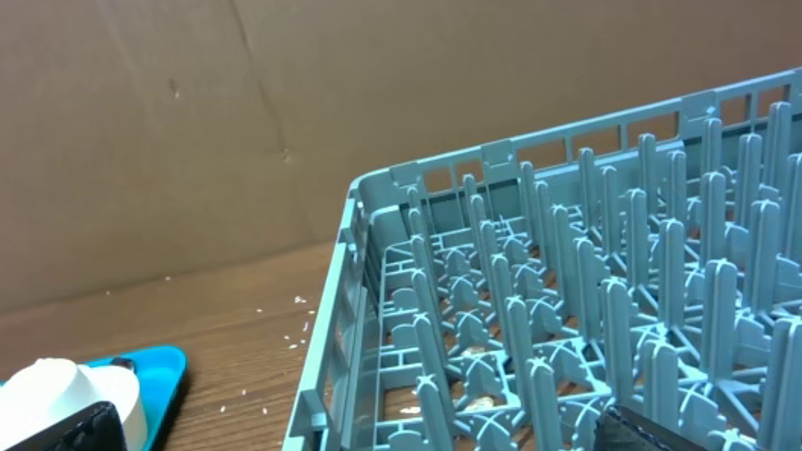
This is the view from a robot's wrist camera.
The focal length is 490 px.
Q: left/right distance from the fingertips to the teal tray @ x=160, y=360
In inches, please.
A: 7.5 in to the left
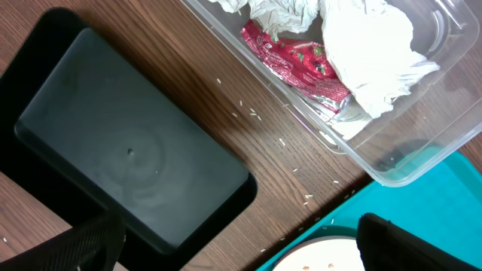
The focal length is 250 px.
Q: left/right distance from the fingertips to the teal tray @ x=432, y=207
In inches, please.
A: 9.1 in to the right
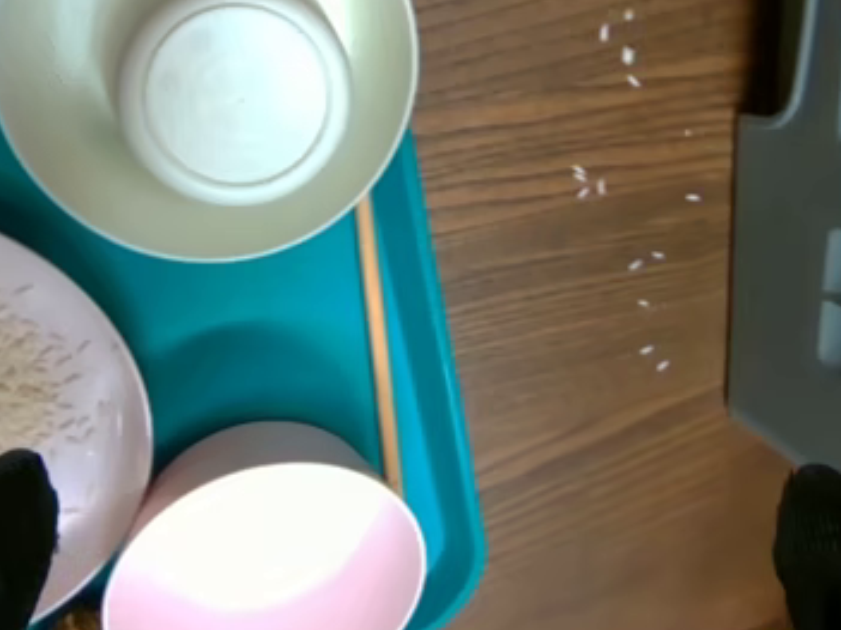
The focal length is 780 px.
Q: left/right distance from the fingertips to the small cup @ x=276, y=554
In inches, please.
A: 2.4 in to the left
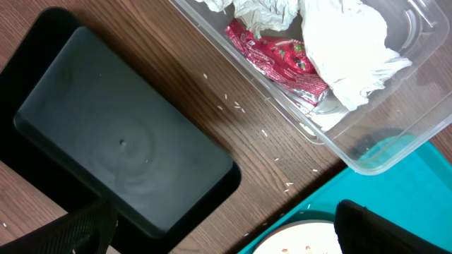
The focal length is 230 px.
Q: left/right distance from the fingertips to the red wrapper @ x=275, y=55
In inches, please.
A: 2.0 in to the right
